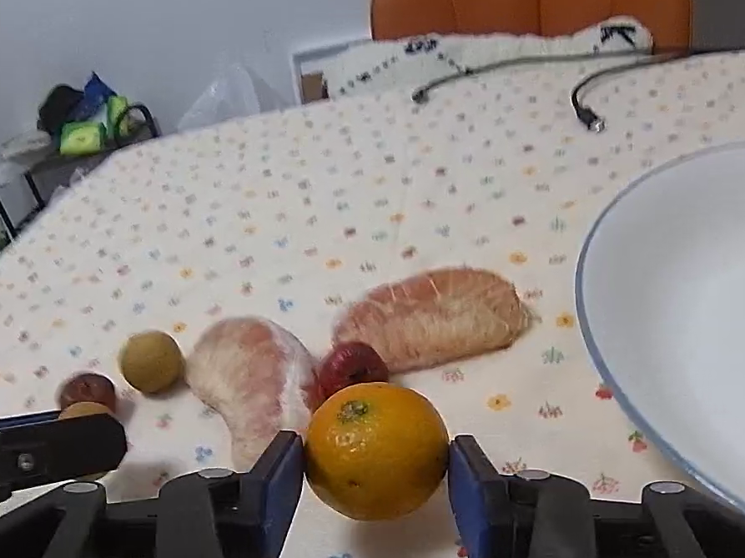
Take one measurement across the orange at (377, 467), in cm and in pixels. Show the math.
True size ≈ 3.1 cm
Edges: (377, 383), (377, 520)
Size in pixels = 520 − 383 = 137 px
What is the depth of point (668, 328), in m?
0.204
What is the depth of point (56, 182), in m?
1.902
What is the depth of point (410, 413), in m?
0.135
